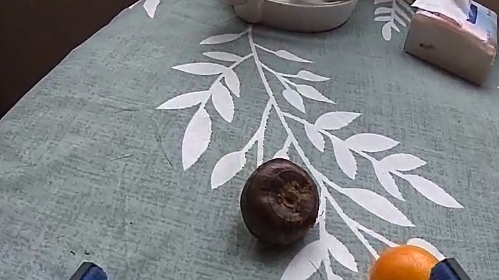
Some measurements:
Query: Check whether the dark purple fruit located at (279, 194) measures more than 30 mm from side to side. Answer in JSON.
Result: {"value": true}
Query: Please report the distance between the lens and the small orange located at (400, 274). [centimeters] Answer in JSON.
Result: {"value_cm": 16.3}
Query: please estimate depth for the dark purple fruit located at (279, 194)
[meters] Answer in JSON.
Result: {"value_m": 0.197}
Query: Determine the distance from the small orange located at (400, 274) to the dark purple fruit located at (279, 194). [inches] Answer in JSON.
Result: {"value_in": 2.7}
